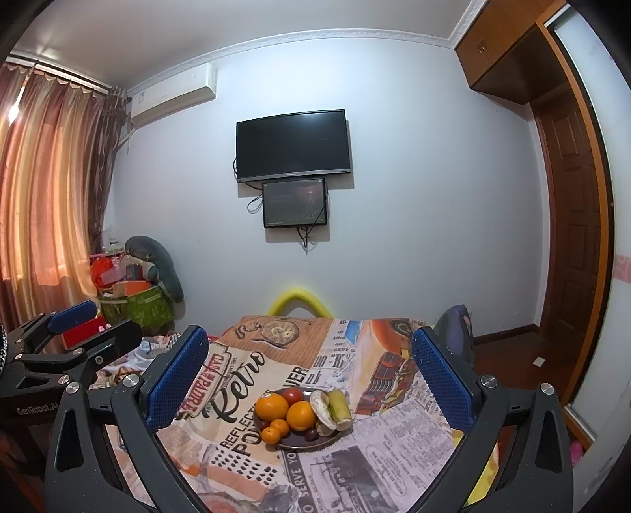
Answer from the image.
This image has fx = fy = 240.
- Find the plate and give the pixel.
- [316, 444]
